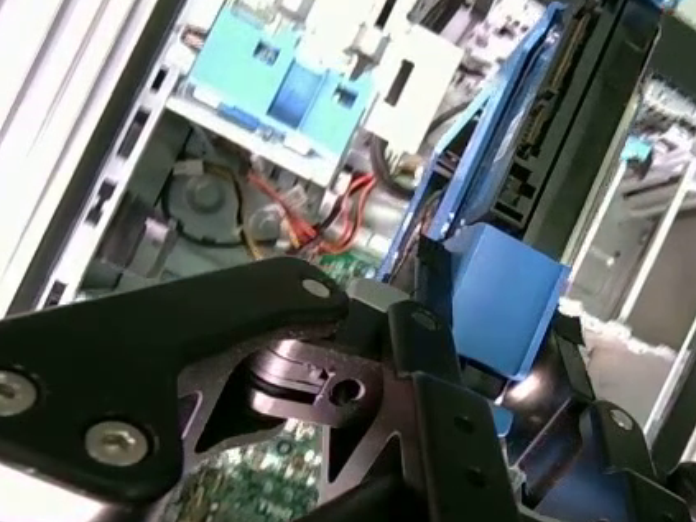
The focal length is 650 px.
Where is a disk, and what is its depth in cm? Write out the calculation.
Pixel: (499, 302)
Opposite edges: (452, 279), (546, 329)
Apparent size = sqrt((546 - 452)^2 + (329 - 279)^2) = 106 px
Physical size: about 2.2 cm
Depth = focal length * physical size / apparent size = 650 * 2.2 / 106 = 13.5 cm
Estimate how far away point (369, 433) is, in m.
0.103
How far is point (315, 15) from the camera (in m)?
0.331
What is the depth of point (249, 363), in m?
0.103
